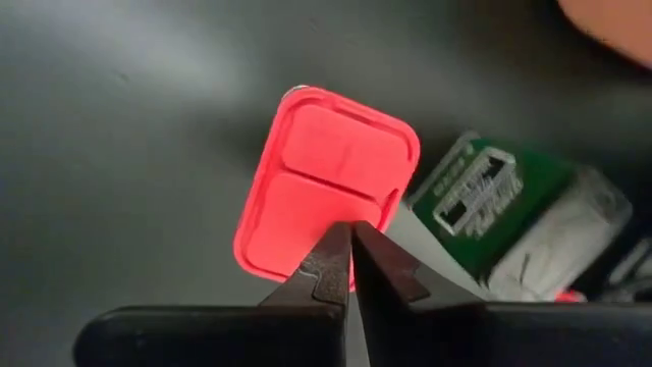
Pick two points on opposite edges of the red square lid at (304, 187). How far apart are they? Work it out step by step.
True size ≈ 4.8 cm
Edge pixels: (257, 171), (391, 217)
Size in pixels = √((391 - 257)² + (217 - 171)²) = 142 px
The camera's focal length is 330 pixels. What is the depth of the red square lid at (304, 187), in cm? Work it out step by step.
Distance = focal length · true size / size in pixels = 330 · 4.8 / 142 = 11.2 cm
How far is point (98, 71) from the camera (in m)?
0.163
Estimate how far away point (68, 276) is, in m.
0.194
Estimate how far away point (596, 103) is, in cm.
18.1
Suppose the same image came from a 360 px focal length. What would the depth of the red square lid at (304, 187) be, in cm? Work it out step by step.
Distance = focal length · true size / size in pixels = 360 · 4.8 / 142 = 12.2 cm
